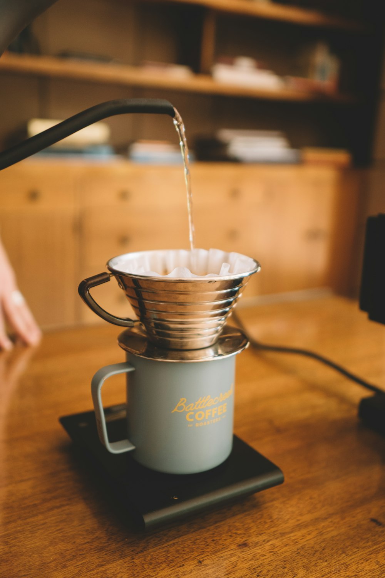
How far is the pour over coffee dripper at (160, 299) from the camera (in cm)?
43.1
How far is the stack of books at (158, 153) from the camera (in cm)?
218.9
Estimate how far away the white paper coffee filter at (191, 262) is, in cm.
52.6
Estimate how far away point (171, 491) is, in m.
0.445
